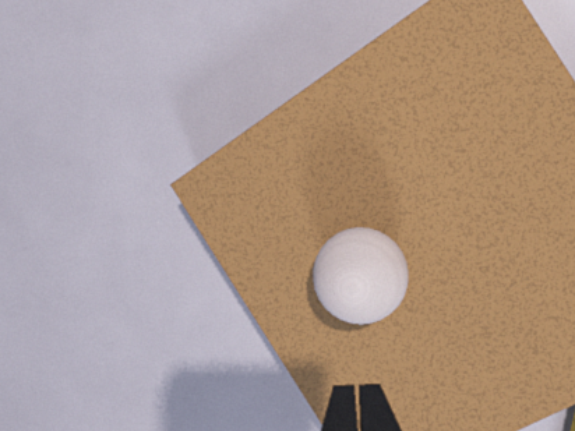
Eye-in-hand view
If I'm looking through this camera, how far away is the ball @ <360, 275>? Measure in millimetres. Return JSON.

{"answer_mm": 202}

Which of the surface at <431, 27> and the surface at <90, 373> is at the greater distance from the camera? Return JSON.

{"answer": "surface at <90, 373>"}

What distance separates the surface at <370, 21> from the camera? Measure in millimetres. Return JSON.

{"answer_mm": 261}

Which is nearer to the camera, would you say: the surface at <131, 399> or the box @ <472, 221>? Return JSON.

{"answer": "box @ <472, 221>"}

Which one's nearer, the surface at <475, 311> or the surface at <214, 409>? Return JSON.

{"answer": "surface at <475, 311>"}

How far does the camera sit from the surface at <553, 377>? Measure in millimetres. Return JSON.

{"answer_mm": 226}

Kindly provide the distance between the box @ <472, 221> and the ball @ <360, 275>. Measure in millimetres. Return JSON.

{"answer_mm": 65}

